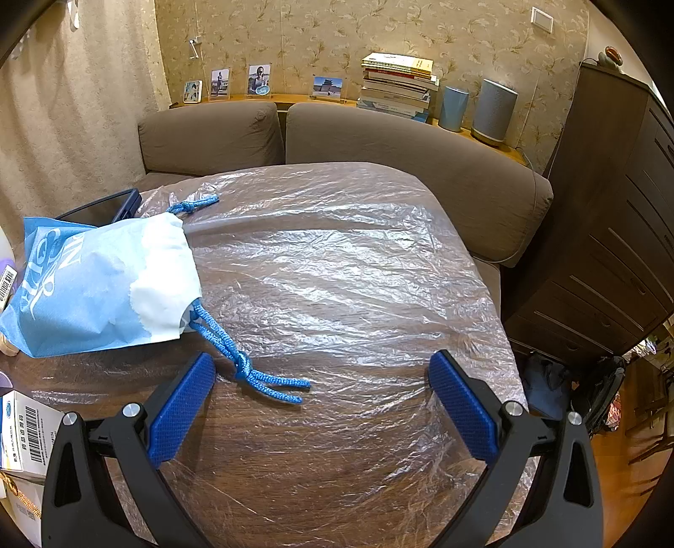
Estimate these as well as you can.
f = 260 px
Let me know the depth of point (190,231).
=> 16.0 centimetres.
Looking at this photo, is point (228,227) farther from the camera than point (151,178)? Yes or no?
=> No.
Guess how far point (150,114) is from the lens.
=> 100.9 centimetres.
